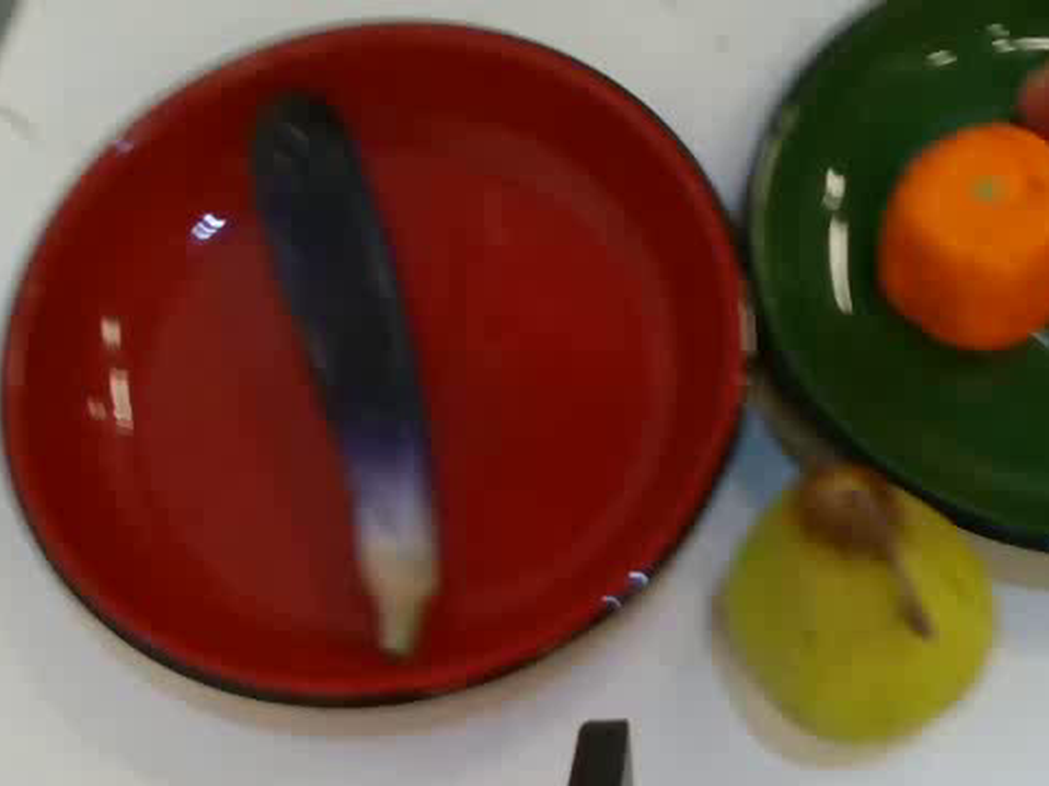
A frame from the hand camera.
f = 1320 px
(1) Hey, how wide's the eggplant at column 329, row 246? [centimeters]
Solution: Around 3.2 cm across.
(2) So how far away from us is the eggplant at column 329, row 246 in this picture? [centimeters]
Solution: I'd estimate 42.8 cm.
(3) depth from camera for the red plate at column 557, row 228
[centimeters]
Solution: It's about 47.2 cm away.
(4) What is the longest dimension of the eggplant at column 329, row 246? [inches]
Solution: I'd guess 7.1 in.
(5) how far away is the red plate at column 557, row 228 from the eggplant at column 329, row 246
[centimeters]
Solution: Best guess: 8.3 cm.
